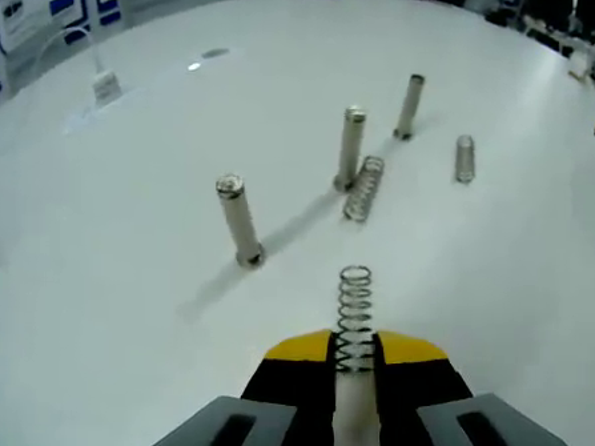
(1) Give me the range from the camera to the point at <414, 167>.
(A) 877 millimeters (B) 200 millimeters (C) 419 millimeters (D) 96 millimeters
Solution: B
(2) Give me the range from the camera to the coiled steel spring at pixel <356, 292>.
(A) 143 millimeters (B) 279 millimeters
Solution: A
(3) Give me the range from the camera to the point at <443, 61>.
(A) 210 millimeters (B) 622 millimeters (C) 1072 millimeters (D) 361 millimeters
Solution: D
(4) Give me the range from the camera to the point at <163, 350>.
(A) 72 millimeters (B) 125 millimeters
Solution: B
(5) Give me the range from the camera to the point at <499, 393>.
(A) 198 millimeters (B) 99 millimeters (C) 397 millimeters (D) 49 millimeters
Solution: B
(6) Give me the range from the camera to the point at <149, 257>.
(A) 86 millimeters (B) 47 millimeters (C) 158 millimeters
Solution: C
